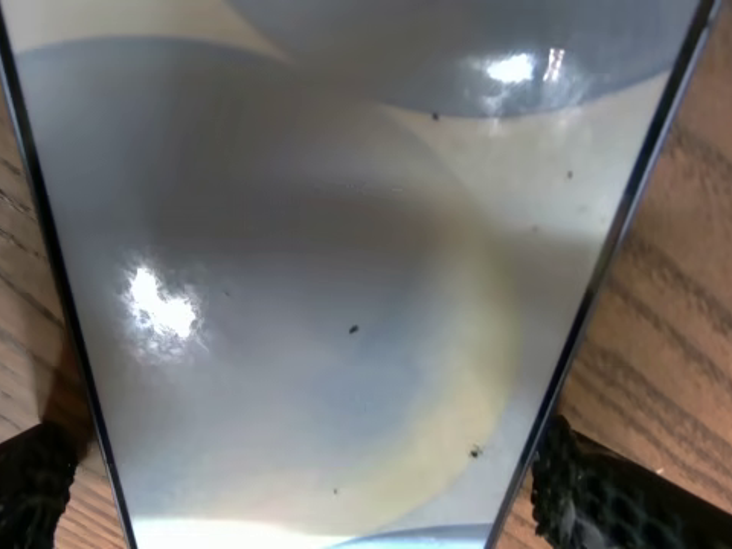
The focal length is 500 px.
Q: fingertip offset to the phone in gripper frame (inches)? No need to be exact.
Right: 0 in / up: 2 in / back: 0 in

